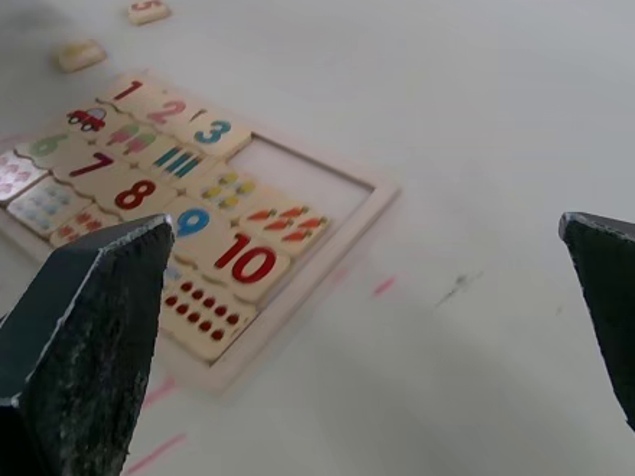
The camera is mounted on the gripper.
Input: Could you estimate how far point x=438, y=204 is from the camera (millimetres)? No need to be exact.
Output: 263
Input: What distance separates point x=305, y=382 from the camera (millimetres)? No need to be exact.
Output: 210
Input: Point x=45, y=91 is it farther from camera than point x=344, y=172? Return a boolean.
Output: true
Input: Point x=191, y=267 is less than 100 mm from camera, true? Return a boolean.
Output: false
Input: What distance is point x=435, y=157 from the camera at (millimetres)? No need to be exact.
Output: 283
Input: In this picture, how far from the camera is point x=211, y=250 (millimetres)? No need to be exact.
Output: 249
